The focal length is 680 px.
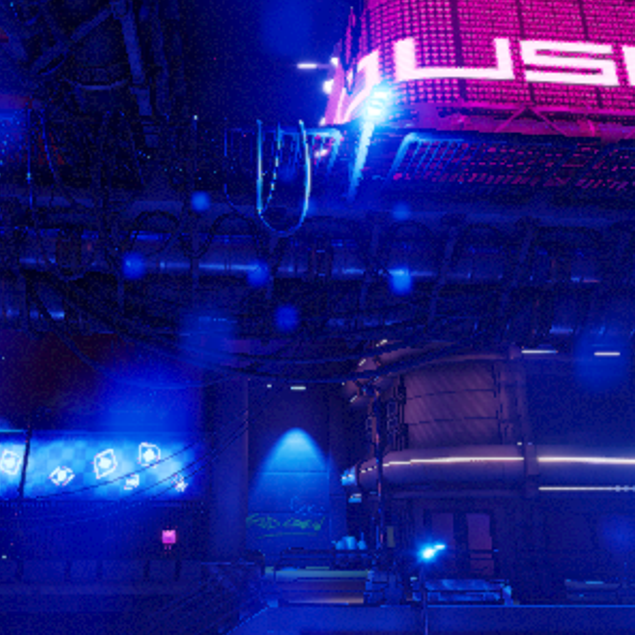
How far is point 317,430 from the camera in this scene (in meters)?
38.0

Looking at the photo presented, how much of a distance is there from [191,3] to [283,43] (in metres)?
2.99

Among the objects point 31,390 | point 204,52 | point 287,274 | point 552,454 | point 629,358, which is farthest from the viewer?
point 31,390

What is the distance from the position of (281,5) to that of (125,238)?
8086mm

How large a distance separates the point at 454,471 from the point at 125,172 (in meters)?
17.0

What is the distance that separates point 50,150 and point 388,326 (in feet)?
25.5

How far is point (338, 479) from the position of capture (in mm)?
36931

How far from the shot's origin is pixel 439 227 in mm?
14066

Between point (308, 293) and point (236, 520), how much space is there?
17.5 metres

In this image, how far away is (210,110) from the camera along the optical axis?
21.6 meters

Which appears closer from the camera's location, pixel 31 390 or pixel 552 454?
pixel 552 454

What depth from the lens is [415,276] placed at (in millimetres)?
14177

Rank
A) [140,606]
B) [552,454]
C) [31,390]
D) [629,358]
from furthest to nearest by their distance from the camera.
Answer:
1. [31,390]
2. [629,358]
3. [552,454]
4. [140,606]

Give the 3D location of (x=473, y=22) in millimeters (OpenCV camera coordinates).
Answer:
(6628, -12700, 28213)

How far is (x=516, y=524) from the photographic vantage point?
24543mm

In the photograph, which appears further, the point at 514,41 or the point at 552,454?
the point at 514,41

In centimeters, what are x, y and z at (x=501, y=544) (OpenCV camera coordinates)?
(618, 751, 2477)

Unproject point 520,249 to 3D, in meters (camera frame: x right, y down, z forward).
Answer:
(4.01, -1.44, 13.77)

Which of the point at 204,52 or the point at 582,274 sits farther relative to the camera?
the point at 204,52

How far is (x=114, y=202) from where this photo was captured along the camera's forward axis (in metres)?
12.4

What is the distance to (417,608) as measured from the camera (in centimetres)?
1769

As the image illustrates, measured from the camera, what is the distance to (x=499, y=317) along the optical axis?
15.0 metres

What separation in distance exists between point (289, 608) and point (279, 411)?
68.2 feet
